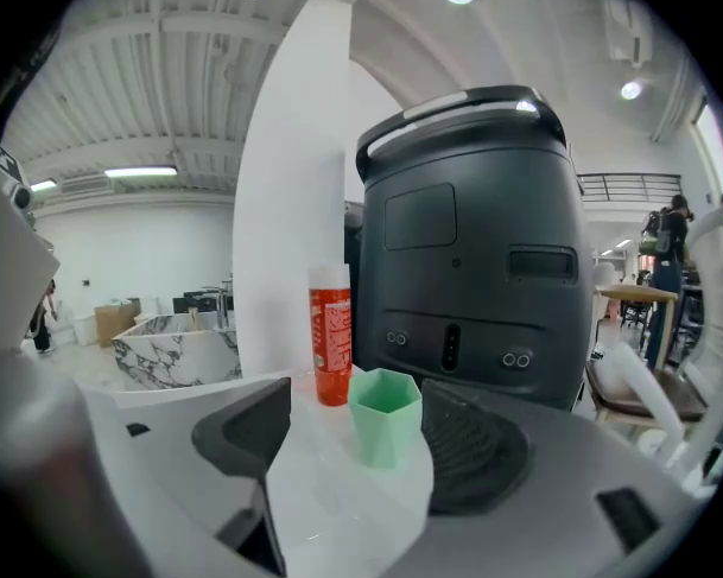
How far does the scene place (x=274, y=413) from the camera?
0.066 meters

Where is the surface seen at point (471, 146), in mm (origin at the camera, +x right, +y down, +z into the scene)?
(210, -270, 256)

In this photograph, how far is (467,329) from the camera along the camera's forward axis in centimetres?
29.3

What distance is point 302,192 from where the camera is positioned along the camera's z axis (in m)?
0.345

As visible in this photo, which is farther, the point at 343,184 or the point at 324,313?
the point at 343,184

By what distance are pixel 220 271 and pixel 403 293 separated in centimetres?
383.6

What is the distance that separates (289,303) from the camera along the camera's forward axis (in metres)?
0.346

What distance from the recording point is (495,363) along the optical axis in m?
0.260

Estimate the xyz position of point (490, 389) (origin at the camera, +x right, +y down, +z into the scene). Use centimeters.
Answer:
(23.6, 18.3, 26.1)

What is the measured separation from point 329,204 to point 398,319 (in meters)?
0.305

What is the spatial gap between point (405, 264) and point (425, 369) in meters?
0.224

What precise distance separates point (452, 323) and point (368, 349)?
0.222 metres

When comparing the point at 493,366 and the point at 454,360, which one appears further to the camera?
the point at 454,360

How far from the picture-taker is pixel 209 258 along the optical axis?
9.192 feet

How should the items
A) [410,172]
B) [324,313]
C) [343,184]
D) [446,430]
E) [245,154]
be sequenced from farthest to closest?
[343,184] > [410,172] > [245,154] > [324,313] > [446,430]

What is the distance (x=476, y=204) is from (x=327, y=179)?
323mm

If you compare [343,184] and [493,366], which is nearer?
[493,366]

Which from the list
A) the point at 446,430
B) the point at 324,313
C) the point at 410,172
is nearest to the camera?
the point at 446,430

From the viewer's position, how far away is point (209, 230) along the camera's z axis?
108.76 inches

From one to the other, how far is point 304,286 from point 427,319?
0.260 m

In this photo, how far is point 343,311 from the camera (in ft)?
0.784

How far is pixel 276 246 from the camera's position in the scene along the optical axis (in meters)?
0.321

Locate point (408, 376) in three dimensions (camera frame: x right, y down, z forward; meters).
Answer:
(0.050, 0.092, 0.174)
